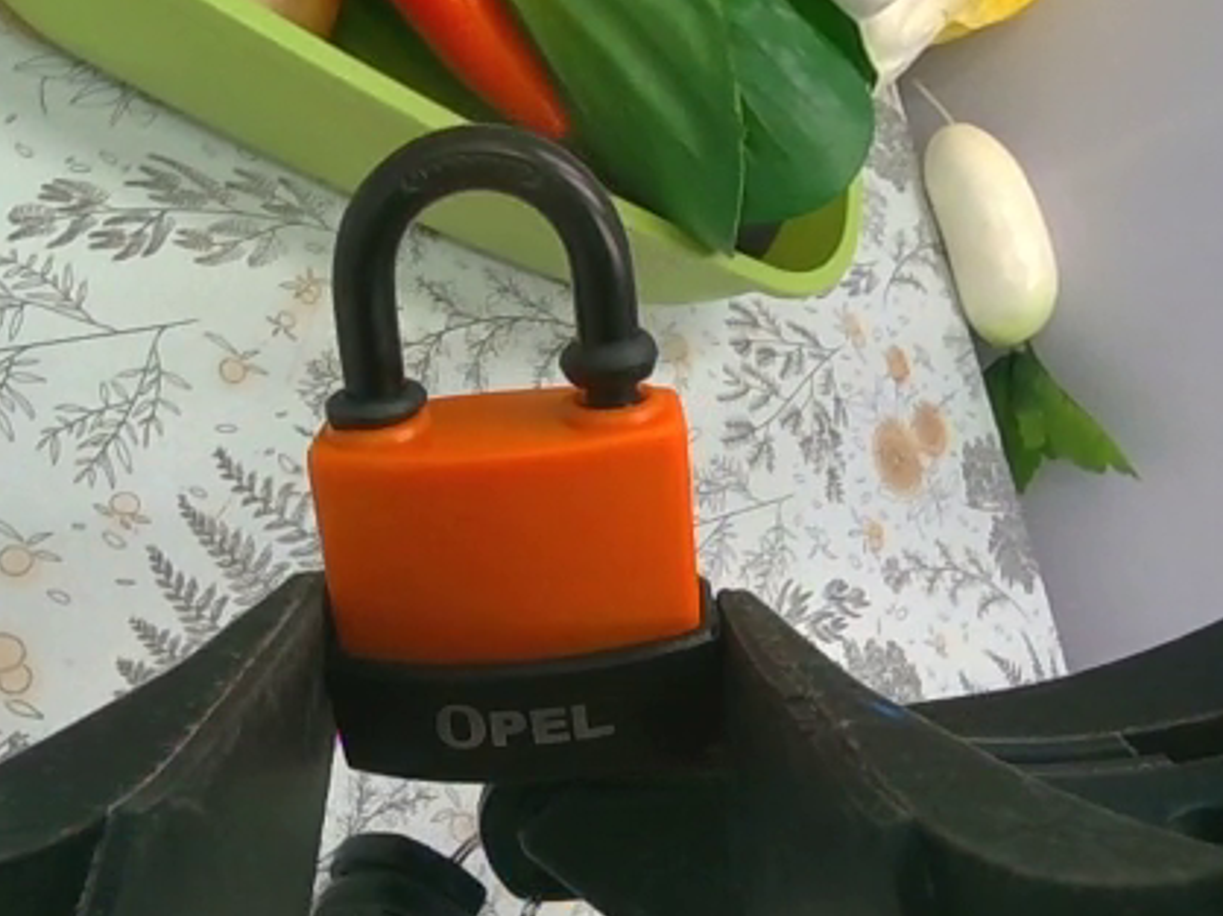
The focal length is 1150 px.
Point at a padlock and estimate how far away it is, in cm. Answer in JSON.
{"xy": [495, 525], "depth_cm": 12.3}
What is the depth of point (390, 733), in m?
0.131
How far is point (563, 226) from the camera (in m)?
0.116
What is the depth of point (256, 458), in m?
0.350
